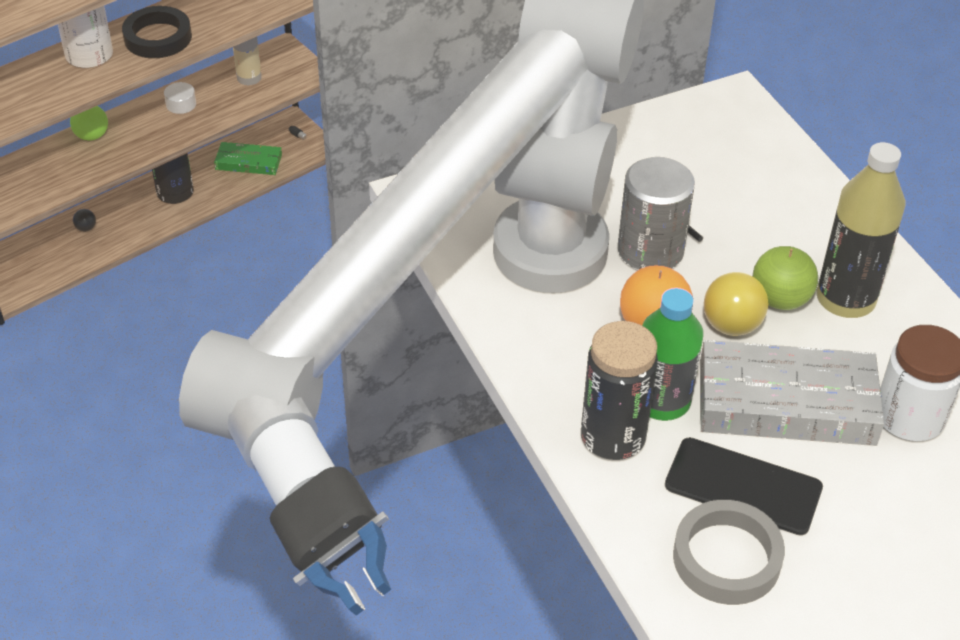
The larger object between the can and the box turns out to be the box.
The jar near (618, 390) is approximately 0.06 m in width.
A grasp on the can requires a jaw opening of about 0.07 m.
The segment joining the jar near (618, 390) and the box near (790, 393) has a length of 0.20 m.
